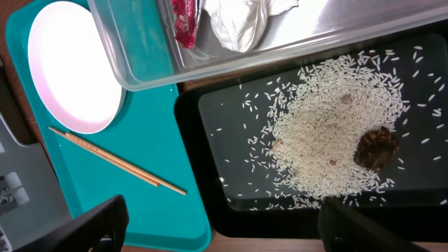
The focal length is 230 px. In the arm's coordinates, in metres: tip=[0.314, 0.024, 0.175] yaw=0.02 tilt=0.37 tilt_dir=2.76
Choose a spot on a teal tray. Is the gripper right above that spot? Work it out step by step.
Teal tray: pixel (169, 226)
Where the gripper would land: (276, 114)
Error right in the picture ≈ -0.158 m
Error up in the picture ≈ -0.204 m
Picture right, in the arm's axes = (cos(yaw), sin(yaw)) = (cos(0.02), sin(0.02)) = (1.000, 0.020)
Picture up, in the arm's axes = (-sin(yaw), cos(yaw)) = (-0.020, 1.000)
Move = error right · picture right + error up · picture up = -0.158 · (1.000, 0.020) + (-0.204) · (-0.020, 1.000) = (-0.154, -0.207) m
New position = tip + move = (0.314, 0.024) + (-0.154, -0.207) = (0.160, -0.183) m
Distance to move = √((-0.154)² + (-0.207)²) = 0.258 m
Lined up (within 0.02 m)? 0.258 ≥ 0.02, so no
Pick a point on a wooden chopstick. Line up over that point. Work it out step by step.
Wooden chopstick: pixel (68, 136)
Where the gripper would land: (276, 114)
Error right in the picture ≈ -0.349 m
Error up in the picture ≈ -0.071 m
Picture right, in the arm's axes = (cos(yaw), sin(yaw)) = (cos(0.02), sin(0.02)) = (1.000, 0.020)
Picture up, in the arm's axes = (-sin(yaw), cos(yaw)) = (-0.020, 1.000)
Move = error right · picture right + error up · picture up = -0.349 · (1.000, 0.020) + (-0.071) · (-0.020, 1.000) = (-0.348, -0.078) m
New position = tip + move = (0.314, 0.024) + (-0.348, -0.078) = (-0.034, -0.054) m
Distance to move = √((-0.348)² + (-0.078)²) = 0.357 m
Lined up to begin with (within 0.02 m)? 0.357 ≥ 0.02, so no
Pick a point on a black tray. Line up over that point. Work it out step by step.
Black tray: pixel (414, 198)
Where the gripper would land: (276, 114)
Error right in the picture ≈ 0.144 m
Error up in the picture ≈ -0.075 m
Picture right, in the arm's axes = (cos(yaw), sin(yaw)) = (cos(0.02), sin(0.02)) = (1.000, 0.020)
Picture up, in the arm's axes = (-sin(yaw), cos(yaw)) = (-0.020, 1.000)
Move = error right · picture right + error up · picture up = 0.144 · (1.000, 0.020) + (-0.075) · (-0.020, 1.000) = (0.145, -0.072) m
New position = tip + move = (0.314, 0.024) + (0.145, -0.072) = (0.459, -0.048) m
Distance to move = √(0.145² + (-0.072)²) = 0.162 m
Lined up to begin with (within 0.02 m)? 0.162 ≥ 0.02, so no
